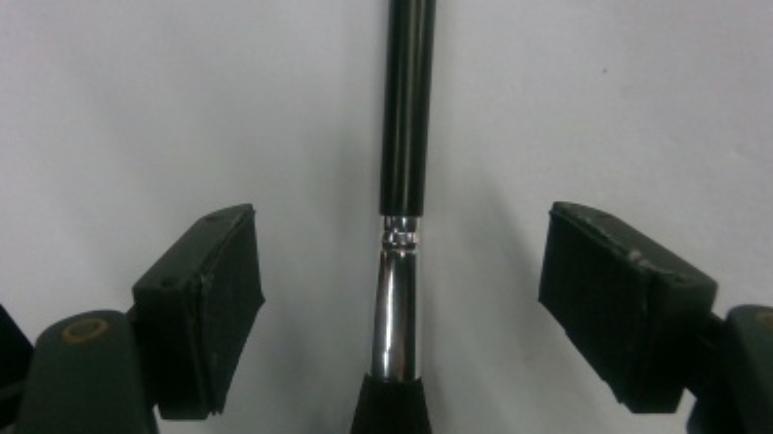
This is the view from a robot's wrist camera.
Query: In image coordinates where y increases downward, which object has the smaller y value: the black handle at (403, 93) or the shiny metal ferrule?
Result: the black handle
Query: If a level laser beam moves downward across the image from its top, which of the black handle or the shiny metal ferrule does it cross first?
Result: the black handle
